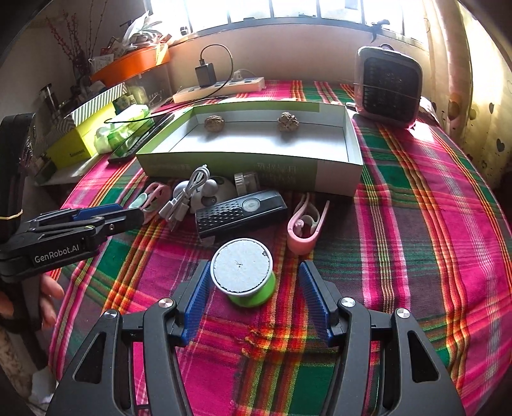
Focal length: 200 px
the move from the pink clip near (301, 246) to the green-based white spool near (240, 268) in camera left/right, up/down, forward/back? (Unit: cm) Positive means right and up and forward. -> -3.7, -0.7, -2.4
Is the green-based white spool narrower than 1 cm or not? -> Nope
